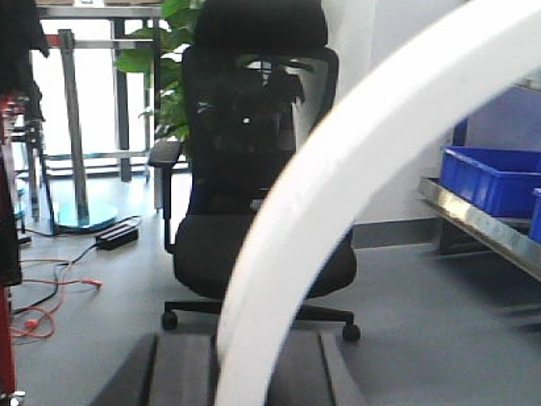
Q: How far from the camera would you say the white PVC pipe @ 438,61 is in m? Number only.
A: 0.08
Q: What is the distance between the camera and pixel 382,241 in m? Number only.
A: 2.64
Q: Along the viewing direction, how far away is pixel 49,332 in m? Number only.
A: 1.98
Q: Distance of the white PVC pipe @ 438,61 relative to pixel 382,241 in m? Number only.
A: 2.61
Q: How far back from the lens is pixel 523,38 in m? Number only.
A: 0.07
